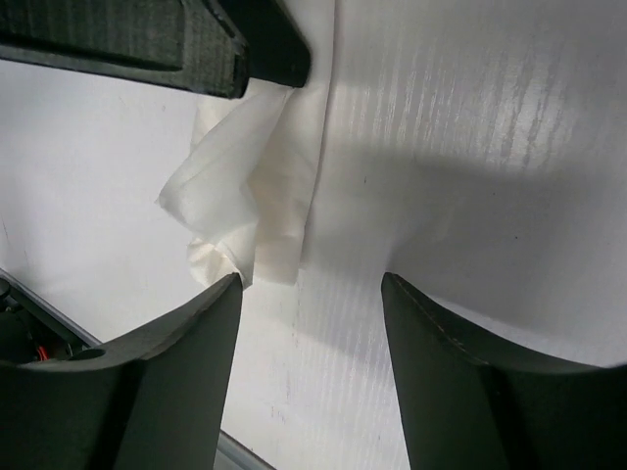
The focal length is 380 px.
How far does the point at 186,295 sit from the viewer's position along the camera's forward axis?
245 millimetres

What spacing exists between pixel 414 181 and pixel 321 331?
8.8cm

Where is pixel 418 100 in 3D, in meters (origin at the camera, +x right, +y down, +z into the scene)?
(0.034, -0.046, 0.130)

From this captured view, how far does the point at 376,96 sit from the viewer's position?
0.452 feet

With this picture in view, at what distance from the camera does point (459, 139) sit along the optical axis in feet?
0.41

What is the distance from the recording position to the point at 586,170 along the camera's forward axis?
11.0 cm

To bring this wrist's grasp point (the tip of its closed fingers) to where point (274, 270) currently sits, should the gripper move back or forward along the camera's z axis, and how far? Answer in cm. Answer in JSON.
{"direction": "forward", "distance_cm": 3.2}

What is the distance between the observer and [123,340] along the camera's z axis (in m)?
0.09

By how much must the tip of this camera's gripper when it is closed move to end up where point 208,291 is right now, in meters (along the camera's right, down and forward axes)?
(-0.034, 0.000, -0.025)

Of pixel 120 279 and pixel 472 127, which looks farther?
pixel 120 279

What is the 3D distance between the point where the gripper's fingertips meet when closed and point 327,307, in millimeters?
36

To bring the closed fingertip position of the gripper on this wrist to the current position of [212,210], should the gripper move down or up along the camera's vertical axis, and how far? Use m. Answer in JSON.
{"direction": "up", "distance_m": 0.028}

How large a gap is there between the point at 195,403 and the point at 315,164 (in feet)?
0.33

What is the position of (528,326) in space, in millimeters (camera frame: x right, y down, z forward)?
(73, 31, 131)

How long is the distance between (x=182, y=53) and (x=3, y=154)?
371mm

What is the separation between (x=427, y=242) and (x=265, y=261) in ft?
0.25

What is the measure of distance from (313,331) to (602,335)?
116 mm

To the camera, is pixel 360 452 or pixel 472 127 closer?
pixel 472 127

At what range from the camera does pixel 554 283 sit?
123 mm

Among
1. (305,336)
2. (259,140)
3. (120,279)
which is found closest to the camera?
(259,140)

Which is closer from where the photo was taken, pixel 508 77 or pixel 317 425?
pixel 508 77

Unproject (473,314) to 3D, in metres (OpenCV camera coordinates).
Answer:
(0.057, 0.029, 0.140)

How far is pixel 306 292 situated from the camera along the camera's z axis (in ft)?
0.61

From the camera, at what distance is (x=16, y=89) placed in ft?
0.99

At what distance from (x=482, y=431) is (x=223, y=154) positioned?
124 millimetres

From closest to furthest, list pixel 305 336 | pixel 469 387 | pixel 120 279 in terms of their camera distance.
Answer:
pixel 469 387 < pixel 305 336 < pixel 120 279

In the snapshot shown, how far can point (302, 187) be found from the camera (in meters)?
0.16
